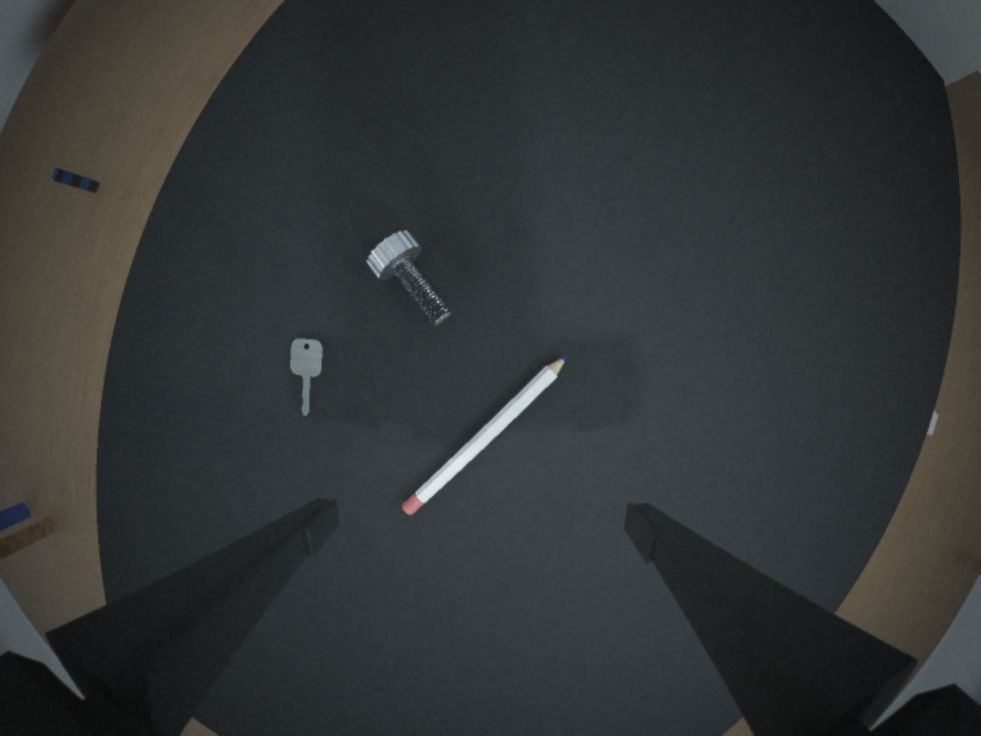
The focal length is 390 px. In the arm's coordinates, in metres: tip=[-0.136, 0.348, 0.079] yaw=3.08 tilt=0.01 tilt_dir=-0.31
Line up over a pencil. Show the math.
Pencil: pixel (483, 436)
Where the gripper would land: (488, 445)
Error right in the picture ≈ -0.002 m
Error up in the picture ≈ 0.008 m
Picture right, in the arm's axes = (cos(yaw), sin(yaw)) = (cos(3.08), sin(3.08)) = (-0.998, 0.062)
Picture up, in the arm's axes = (-sin(yaw), cos(yaw)) = (-0.062, -0.998)
Move = error right × picture right + error up × picture up = -0.002 × (-0.998, 0.062) + 0.008 × (-0.062, -0.998) = (0.002, -0.008) m
Goal = tip + move = (-0.136, 0.348) + (0.002, -0.008) = (-0.134, 0.340) m
Distance to move = √(0.002² + (-0.008)²) = 0.008 m
Lined up already (within 0.02 m)? 0.008 < 0.02, so yes
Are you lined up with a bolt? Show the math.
Bolt: pixel (399, 263)
Where the gripper would land: (488, 445)
Error right in the picture ≈ -0.046 m
Error up in the picture ≈ 0.101 m
Picture right, in the arm's axes = (cos(yaw), sin(yaw)) = (cos(3.08), sin(3.08)) = (-0.998, 0.062)
Picture up, in the arm's axes = (-sin(yaw), cos(yaw)) = (-0.062, -0.998)
Move = error right × picture right + error up × picture up = -0.046 × (-0.998, 0.062) + 0.101 × (-0.062, -0.998) = (0.040, -0.104) m
Goal = tip + move = (-0.136, 0.348) + (0.040, -0.104) = (-0.096, 0.244) m
Distance to move = √(0.040² + (-0.104)²) = 0.111 m
Lined up (within 0.02 m)? 0.111 ≥ 0.02, so no
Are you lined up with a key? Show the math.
Key: pixel (307, 365)
Where the gripper would land: (488, 445)
Error right in the picture ≈ -0.110 m
Error up in the picture ≈ 0.045 m
Picture right, in the arm's axes = (cos(yaw), sin(yaw)) = (cos(3.08), sin(3.08)) = (-0.998, 0.062)
Picture up, in the arm's axes = (-sin(yaw), cos(yaw)) = (-0.062, -0.998)
Move = error right × picture right + error up × picture up = -0.110 × (-0.998, 0.062) + 0.045 × (-0.062, -0.998) = (0.107, -0.052) m
Goal = tip + move = (-0.136, 0.348) + (0.107, -0.052) = (-0.029, 0.296) m
Distance to move = √(0.107² + (-0.052)²) = 0.119 m
Lined up (within 0.02 m)? 0.119 ≥ 0.02, so no
